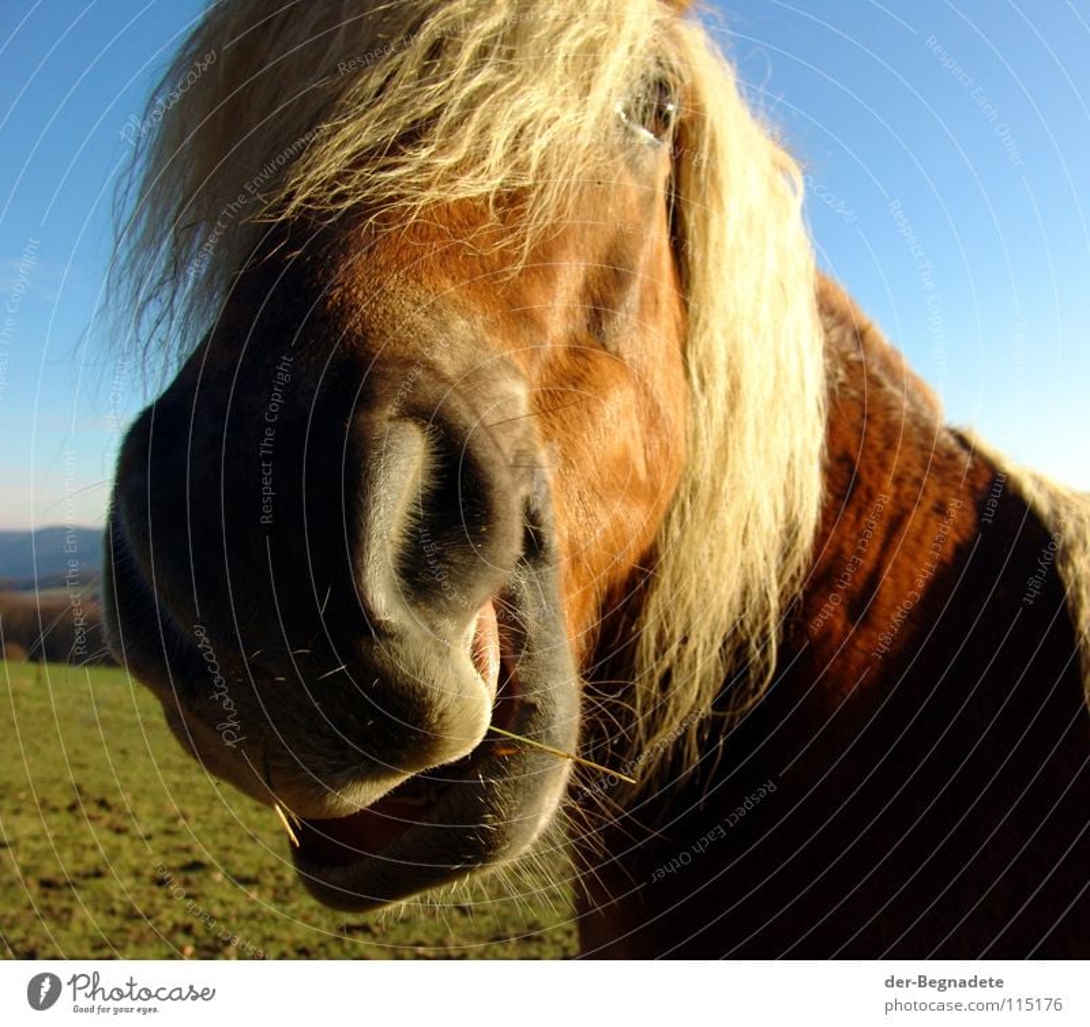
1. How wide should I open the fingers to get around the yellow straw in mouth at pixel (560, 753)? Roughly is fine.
2 mm
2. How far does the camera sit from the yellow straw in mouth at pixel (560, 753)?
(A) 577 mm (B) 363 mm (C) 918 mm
B
